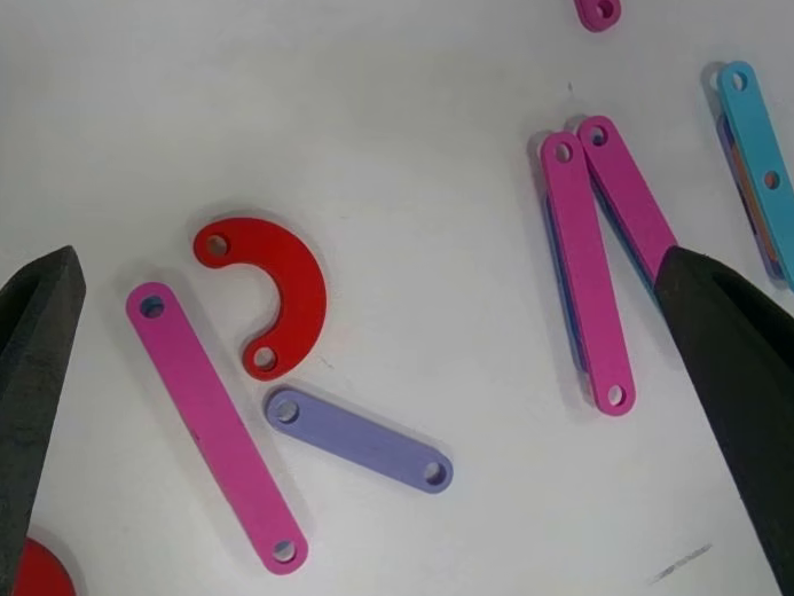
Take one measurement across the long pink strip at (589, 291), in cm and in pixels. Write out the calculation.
True size ≈ 13.0 cm
Opposite edges: (556, 133), (616, 415)
Size in the image = √((616 - 556)² + (415 - 133)²) = 288 px
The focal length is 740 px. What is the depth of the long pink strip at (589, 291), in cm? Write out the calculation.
Distance from the camera = focal length · true size / size in the image = 740 · 13.0 / 288 = 33.4 cm
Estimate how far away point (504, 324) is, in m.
0.334
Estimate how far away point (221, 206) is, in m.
0.307
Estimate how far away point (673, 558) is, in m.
0.352
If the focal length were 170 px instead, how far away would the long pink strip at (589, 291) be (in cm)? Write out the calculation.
Distance from the camera = focal length · true size / size in the image = 170 · 13.0 / 288 = 7.7 cm
